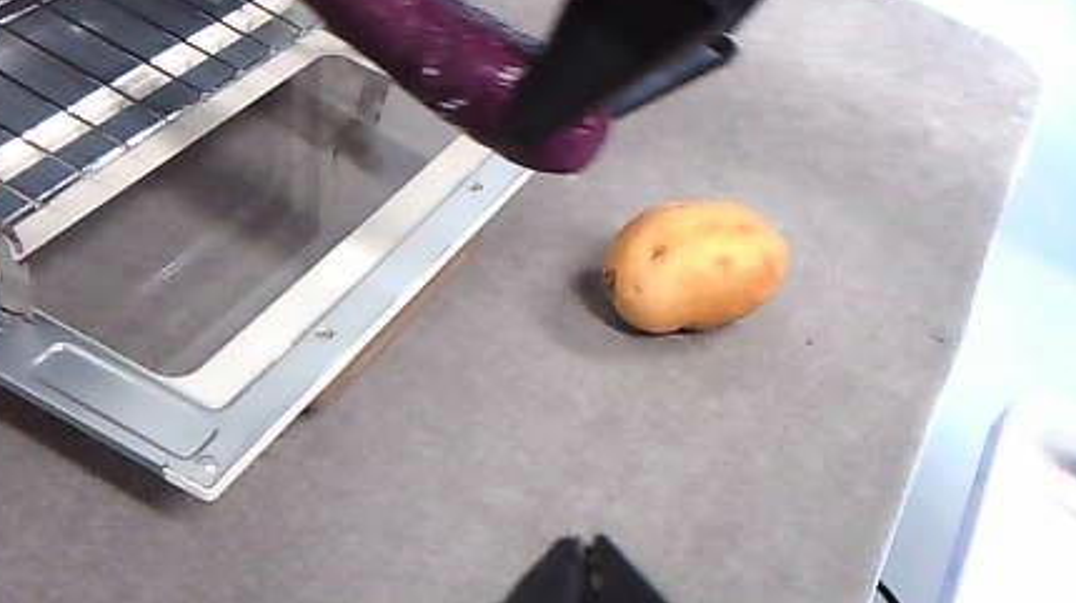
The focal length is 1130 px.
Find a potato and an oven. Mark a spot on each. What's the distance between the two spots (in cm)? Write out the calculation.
Potato: at (694, 263), depth ~ 52.7 cm
Oven: at (76, 151), depth ~ 48.5 cm
Offset in the image plane ~ 27.1 cm
Depth offset = 52.7 - 48.5 = 4.2 cm
Straight-line distance = sqrt(offset in the image plane**2 + depth offset**2) = sqrt(27.1**2 + 4.2**2) = 27.4 cm
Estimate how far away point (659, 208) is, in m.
0.547
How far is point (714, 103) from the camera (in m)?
0.713
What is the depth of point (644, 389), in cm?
53.3
